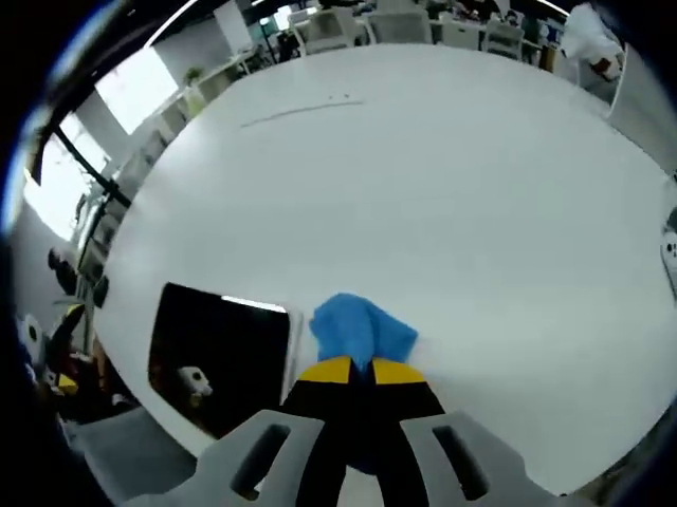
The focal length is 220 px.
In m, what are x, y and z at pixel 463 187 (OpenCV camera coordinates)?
(0.116, -0.071, 0.195)

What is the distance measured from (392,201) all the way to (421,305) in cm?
10.1

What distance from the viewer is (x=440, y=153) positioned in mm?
220

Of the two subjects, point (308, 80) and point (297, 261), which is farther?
point (308, 80)

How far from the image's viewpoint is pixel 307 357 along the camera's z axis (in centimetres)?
15.8

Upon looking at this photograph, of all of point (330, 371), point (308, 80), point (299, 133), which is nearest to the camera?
point (330, 371)

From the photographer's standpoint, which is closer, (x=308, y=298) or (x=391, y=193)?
(x=308, y=298)

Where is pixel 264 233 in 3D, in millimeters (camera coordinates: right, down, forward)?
(-86, -25, 219)

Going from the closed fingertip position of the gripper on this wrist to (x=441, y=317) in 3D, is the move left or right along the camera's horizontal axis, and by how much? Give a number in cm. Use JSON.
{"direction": "right", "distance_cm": 5.8}

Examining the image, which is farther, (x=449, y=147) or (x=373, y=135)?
(x=373, y=135)

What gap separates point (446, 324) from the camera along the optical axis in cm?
14.8

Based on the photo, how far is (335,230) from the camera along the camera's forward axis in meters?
0.202

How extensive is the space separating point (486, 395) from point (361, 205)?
0.648ft

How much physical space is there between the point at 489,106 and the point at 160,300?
578 mm

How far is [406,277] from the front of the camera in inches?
6.69

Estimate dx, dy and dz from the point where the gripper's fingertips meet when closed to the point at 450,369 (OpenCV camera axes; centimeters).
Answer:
(6.2, 2.5, 0.7)

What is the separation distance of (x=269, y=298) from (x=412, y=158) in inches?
8.08

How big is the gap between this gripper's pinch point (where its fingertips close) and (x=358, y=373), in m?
0.033

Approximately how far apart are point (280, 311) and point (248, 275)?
0.188 feet

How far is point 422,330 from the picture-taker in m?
0.151

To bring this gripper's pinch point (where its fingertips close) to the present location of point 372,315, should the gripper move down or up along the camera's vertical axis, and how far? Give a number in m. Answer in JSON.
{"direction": "up", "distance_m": 0.024}

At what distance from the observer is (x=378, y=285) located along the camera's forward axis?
0.172 meters

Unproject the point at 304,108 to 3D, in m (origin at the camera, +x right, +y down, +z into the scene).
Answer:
(-0.080, -0.270, 0.332)

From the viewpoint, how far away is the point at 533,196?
0.174 metres

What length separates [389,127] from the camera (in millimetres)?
256

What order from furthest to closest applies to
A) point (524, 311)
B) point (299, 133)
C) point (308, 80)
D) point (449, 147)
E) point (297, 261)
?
1. point (308, 80)
2. point (299, 133)
3. point (449, 147)
4. point (297, 261)
5. point (524, 311)

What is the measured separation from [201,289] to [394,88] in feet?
1.425
